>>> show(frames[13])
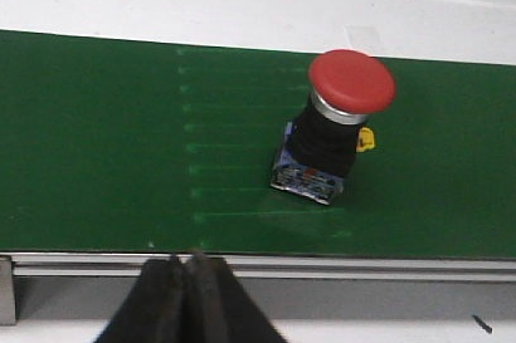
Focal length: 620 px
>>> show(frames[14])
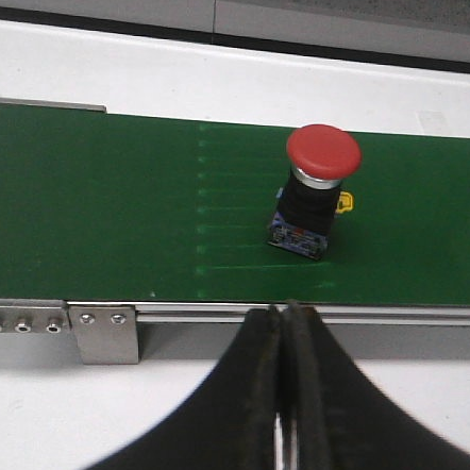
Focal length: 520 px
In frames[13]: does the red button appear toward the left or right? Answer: Right
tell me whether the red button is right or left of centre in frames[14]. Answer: Right
